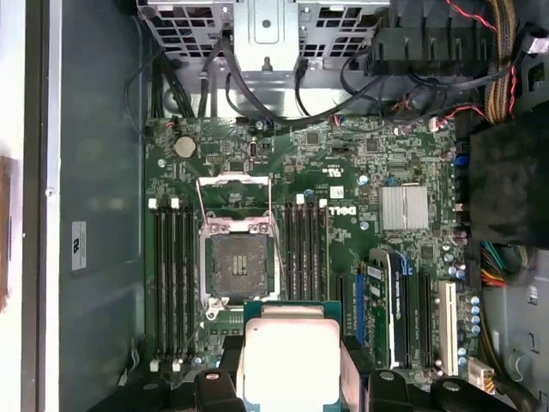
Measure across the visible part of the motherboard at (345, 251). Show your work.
Actual size ~ 30.8 cm
Opposite edges: (145, 251), (463, 251)
Size in the image = 463 - 145 = 318 px
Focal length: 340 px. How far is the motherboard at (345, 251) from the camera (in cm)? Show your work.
Distance from the camera = focal length * actual size / size in the image = 340 * 30.8 / 318 = 32.9 cm
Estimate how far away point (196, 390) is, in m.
0.098
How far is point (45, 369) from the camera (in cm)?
17.2
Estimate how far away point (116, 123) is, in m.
0.269
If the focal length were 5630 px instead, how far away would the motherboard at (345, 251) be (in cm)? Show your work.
Distance from the camera = focal length * actual size / size in the image = 5630 * 30.8 / 318 = 545.3 cm
